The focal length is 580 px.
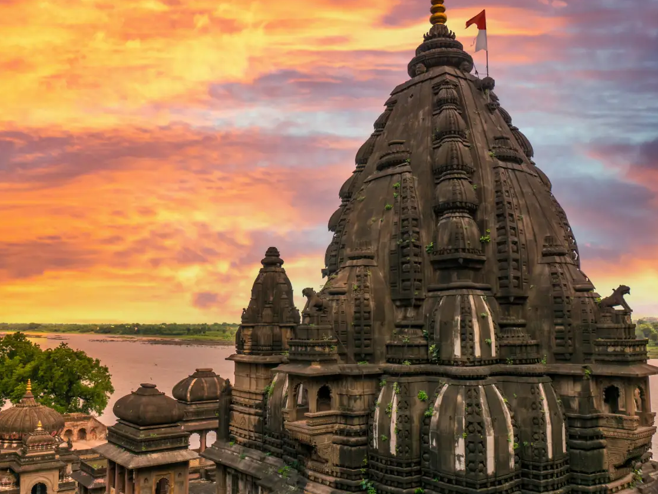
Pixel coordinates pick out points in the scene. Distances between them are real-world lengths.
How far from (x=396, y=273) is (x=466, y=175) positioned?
10.5 feet

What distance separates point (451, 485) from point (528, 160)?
35.4 ft

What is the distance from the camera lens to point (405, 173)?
16.7 meters

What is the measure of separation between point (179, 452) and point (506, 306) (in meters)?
11.9

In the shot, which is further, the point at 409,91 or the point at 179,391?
the point at 179,391

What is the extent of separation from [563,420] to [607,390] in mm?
1710

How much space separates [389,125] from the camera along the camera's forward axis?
19.2 meters

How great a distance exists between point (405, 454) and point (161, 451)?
974cm

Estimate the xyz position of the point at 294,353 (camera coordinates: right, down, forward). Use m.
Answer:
(-0.88, 2.74, 14.92)

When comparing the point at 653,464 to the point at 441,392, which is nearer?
the point at 441,392

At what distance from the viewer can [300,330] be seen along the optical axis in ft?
48.9

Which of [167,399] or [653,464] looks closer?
[653,464]

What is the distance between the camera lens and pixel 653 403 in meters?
68.5

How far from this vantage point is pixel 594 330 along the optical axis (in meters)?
14.5

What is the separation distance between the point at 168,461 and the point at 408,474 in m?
9.44

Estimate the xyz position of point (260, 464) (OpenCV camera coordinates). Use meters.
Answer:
(-1.98, 6.27, 16.72)

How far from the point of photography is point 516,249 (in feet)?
51.3

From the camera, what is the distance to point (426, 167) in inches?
677

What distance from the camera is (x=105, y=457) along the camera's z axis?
19.7 m

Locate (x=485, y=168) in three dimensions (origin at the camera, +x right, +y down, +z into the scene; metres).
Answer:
(4.44, -2.24, 16.88)

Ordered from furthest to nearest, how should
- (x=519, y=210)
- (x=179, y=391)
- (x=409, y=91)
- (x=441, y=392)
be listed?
1. (x=179, y=391)
2. (x=409, y=91)
3. (x=519, y=210)
4. (x=441, y=392)

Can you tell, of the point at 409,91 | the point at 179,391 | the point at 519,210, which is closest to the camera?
the point at 519,210

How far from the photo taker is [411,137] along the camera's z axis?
59.8 ft
